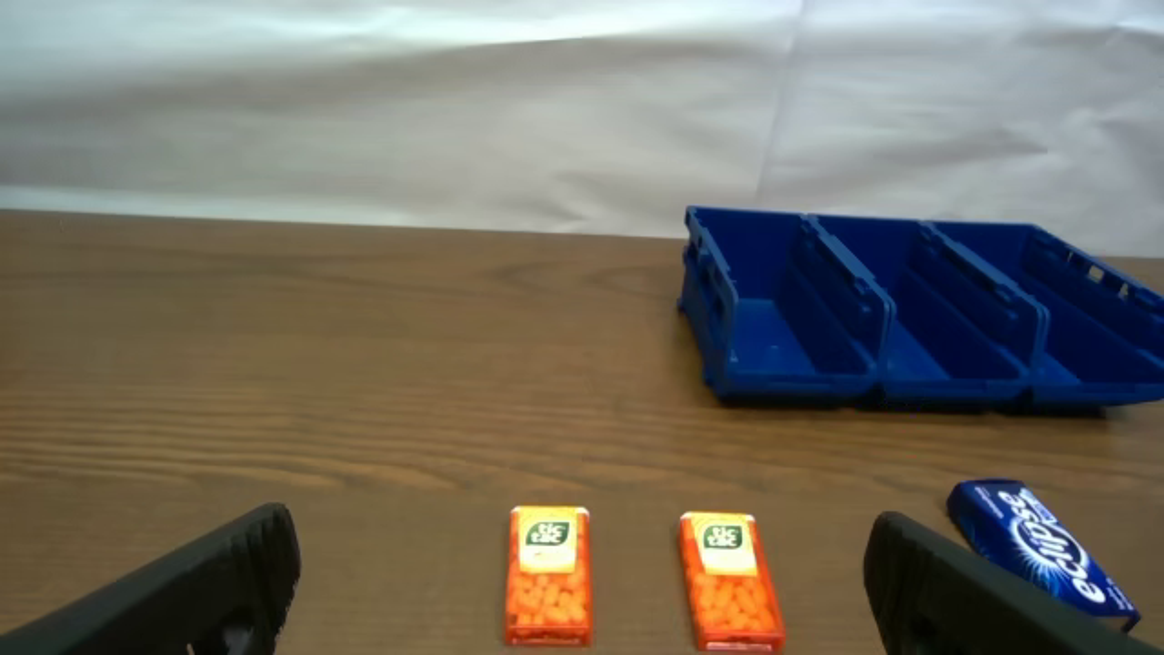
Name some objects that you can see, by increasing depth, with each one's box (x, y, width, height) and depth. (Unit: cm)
- orange tic tac box: [680, 511, 106, 140], 25.8 cm
- orange tic tac box: [506, 506, 87, 140], 27.1 cm
- blue gum pack: [948, 479, 192, 152], 28.4 cm
- blue plastic bin: [937, 222, 227, 184], 40.3 cm
- blue plastic bin: [818, 217, 228, 187], 41.5 cm
- blue plastic bin: [680, 207, 209, 193], 49.2 cm

